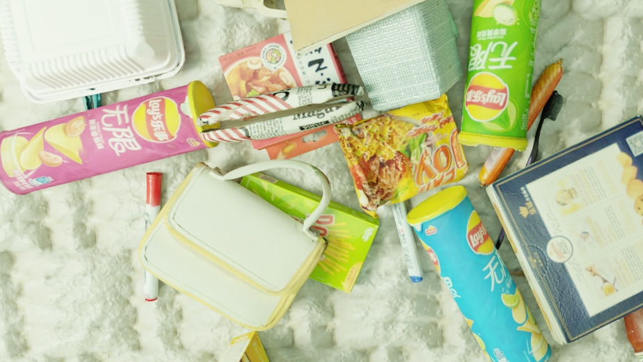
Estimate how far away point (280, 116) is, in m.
0.58
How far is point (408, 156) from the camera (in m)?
0.65
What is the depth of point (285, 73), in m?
0.64
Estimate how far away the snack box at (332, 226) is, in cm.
69.8
